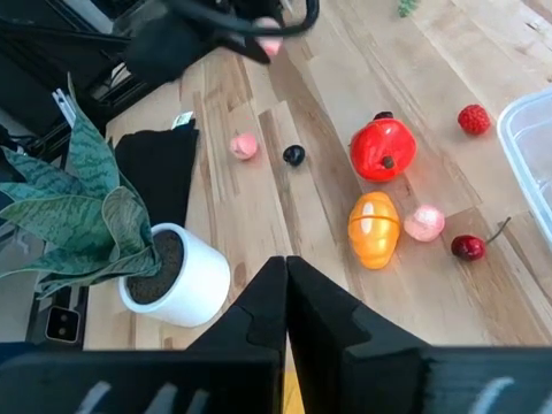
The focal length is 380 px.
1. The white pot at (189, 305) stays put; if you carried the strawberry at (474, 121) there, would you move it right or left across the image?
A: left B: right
A
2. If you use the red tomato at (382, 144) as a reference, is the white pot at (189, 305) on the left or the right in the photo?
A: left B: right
A
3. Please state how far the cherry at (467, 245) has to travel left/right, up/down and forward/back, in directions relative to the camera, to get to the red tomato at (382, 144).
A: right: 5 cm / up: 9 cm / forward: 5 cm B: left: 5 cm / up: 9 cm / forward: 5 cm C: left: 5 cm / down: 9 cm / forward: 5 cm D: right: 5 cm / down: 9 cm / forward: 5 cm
B
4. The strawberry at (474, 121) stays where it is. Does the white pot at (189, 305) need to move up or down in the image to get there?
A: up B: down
A
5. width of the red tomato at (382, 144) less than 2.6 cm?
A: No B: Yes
A
